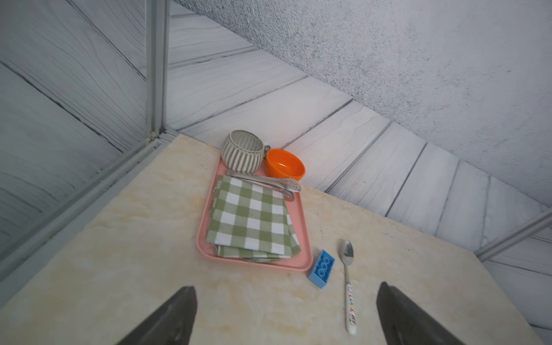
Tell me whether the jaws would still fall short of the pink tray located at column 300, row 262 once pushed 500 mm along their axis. no
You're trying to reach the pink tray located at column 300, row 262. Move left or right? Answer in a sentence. The pink tray located at column 300, row 262 is positioned to the gripper's right.
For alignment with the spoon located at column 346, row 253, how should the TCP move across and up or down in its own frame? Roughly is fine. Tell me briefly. Go 143 mm right and 241 mm down.
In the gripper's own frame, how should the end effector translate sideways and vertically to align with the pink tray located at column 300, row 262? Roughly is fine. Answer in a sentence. It's 34 mm right and 215 mm down in the gripper's frame.
